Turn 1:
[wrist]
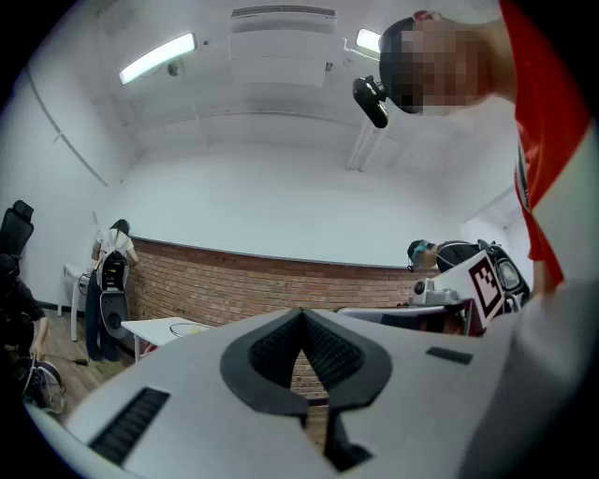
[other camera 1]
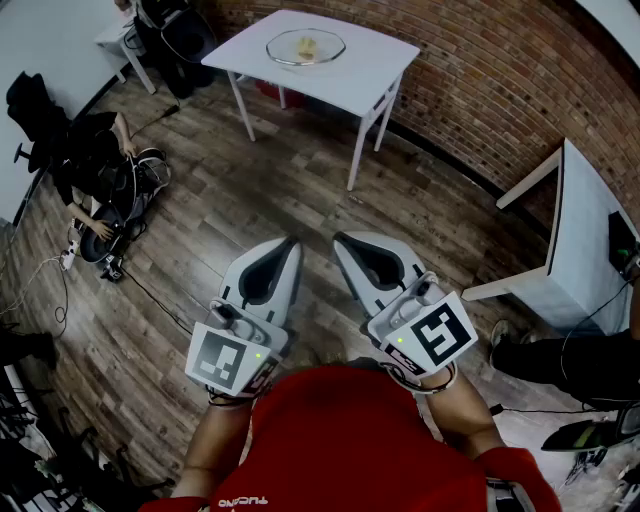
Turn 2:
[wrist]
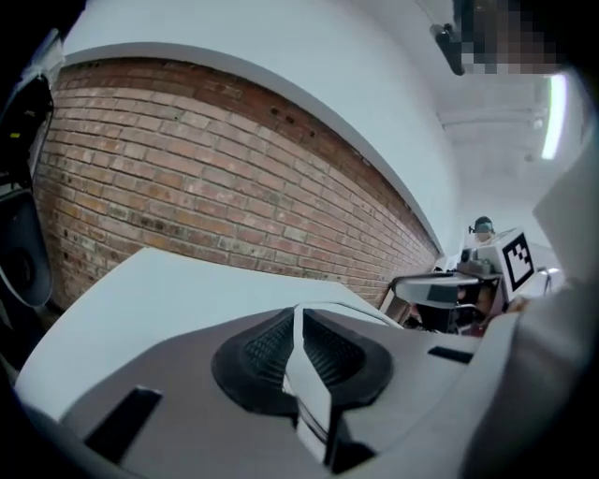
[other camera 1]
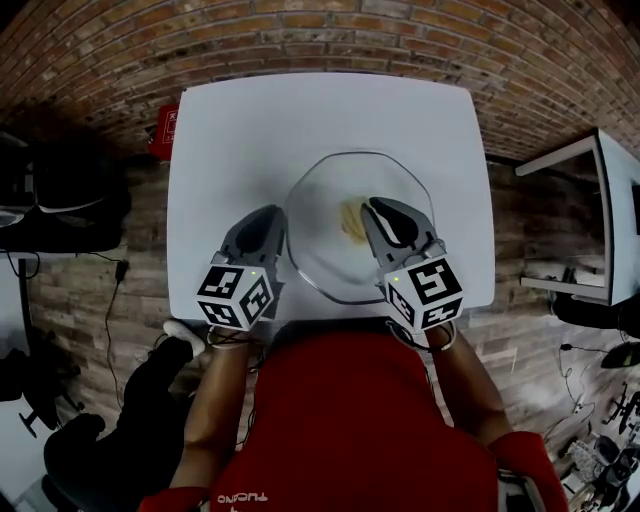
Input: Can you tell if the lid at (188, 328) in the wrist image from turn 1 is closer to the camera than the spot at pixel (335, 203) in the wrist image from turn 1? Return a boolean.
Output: true
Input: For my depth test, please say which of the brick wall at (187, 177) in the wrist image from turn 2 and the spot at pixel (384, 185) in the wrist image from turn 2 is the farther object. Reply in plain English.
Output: The farther one is the spot at pixel (384, 185) in the wrist image from turn 2.
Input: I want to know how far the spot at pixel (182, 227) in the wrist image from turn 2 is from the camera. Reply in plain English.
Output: 0.45 meters or so.
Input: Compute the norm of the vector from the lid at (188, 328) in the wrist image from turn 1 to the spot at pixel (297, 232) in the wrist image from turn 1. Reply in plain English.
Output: About 1.27 meters.
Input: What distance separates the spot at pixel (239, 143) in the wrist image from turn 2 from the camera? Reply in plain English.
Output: It's 0.47 meters away.
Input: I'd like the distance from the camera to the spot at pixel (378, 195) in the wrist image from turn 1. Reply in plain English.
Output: It's about 1.80 meters away.
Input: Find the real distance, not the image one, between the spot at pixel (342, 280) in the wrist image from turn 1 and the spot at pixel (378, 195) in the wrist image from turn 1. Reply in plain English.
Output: About 1.29 meters apart.
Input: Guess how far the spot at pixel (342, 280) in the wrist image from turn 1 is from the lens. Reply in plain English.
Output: 1.43 meters, roughly.
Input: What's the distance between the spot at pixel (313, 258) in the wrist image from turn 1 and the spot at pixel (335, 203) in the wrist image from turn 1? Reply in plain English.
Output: I'd say 0.75 meters.
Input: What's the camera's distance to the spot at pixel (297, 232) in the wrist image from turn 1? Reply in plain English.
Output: Depth: 1.44 meters.
